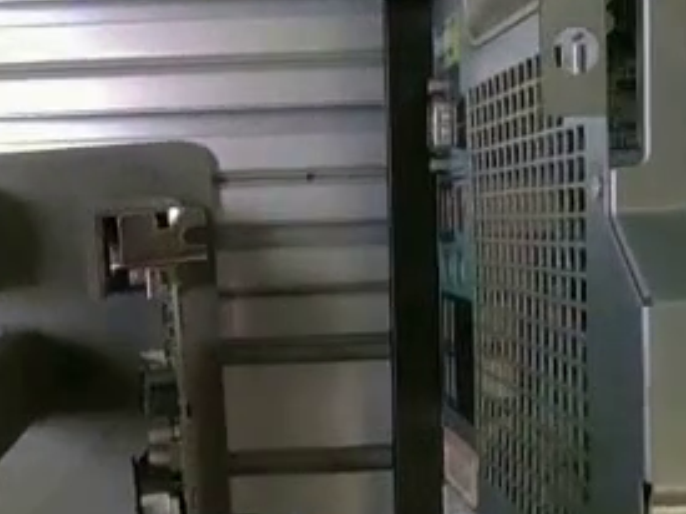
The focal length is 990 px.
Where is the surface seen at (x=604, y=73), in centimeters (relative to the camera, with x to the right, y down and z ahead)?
(4.8, -3.4, 19.4)

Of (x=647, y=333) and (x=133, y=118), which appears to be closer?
(x=647, y=333)

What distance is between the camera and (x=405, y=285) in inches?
13.03

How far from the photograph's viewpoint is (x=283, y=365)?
0.346 meters

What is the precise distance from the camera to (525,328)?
0.822 ft

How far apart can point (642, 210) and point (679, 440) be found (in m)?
0.043

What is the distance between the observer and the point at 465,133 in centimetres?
29.8

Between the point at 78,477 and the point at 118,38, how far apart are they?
0.153 metres

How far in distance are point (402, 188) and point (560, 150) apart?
0.110 meters

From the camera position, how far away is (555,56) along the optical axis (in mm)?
193

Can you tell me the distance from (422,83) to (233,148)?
0.221 ft

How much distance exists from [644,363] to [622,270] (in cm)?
1.8

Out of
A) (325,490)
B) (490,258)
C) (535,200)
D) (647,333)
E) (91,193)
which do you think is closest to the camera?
(647,333)

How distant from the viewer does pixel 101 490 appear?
331 millimetres

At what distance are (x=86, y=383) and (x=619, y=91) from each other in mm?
206

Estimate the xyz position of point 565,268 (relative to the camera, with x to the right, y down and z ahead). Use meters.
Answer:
(0.047, 0.003, 0.221)

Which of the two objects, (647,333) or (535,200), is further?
(535,200)

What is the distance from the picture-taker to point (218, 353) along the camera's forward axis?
333mm

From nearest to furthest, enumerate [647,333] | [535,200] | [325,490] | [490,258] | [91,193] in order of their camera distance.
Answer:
1. [647,333]
2. [535,200]
3. [490,258]
4. [91,193]
5. [325,490]

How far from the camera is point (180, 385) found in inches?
10.19

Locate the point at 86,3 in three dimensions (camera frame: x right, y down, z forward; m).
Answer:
(-0.089, -0.088, 0.333)

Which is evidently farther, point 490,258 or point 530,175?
point 490,258

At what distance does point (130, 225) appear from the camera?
0.689ft
